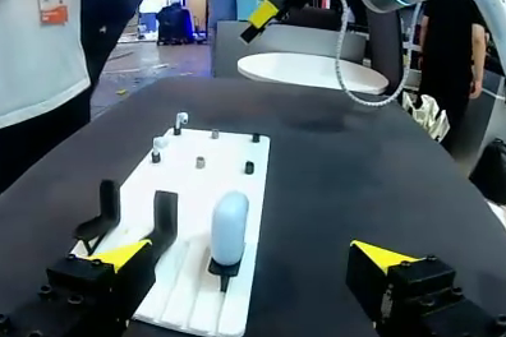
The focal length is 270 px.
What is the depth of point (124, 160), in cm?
33.5
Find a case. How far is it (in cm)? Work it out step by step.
Position in the image: (228, 224)
Edges: (210, 239), (245, 243)
Size in the image = √((245 - 210)² + (243 - 239)²) = 35 px
Actual size ≈ 2.3 cm
Depth = focal length × actual size / size in the image = 270 × 2.3 / 35 = 17.7 cm
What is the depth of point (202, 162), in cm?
31.5
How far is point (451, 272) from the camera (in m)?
0.069
